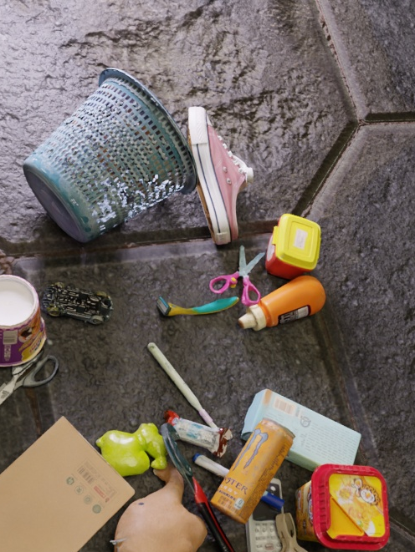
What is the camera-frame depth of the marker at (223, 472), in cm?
111.8
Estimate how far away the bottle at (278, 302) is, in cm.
124.2
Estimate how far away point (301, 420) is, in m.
1.15
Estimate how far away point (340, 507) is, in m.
1.05
